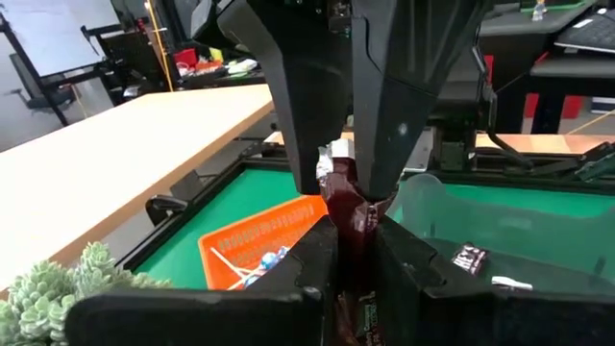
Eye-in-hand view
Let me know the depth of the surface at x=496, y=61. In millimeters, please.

666 mm

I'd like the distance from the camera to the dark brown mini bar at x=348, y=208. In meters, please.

0.096 m

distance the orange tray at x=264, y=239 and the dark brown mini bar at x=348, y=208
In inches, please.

11.3 in

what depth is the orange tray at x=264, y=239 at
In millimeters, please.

367 mm

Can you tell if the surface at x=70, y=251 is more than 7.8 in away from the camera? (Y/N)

Y

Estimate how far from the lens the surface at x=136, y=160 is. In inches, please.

26.9 in

